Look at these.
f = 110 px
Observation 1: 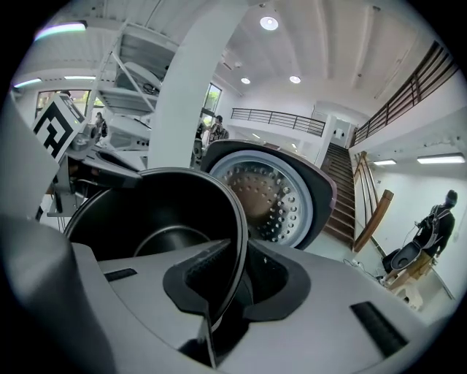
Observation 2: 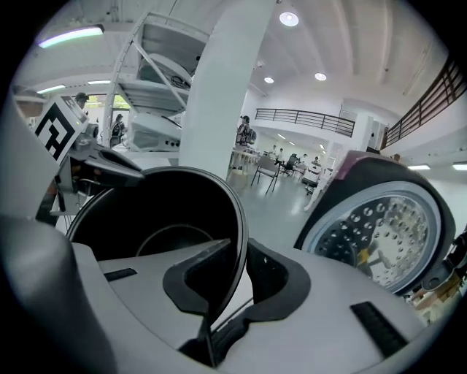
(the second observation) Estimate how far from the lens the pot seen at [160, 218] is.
6.6 in.
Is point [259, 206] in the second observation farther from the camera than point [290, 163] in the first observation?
Yes.
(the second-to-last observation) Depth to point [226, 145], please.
7.4 in.
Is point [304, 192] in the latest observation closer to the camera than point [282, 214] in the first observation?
No.
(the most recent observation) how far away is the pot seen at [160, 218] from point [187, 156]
16.5 in.
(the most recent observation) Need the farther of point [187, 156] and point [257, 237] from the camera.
Point [257, 237].
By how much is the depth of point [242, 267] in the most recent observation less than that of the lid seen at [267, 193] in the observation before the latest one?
3.9 in.
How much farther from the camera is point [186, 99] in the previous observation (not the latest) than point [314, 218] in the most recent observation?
16.0 in.
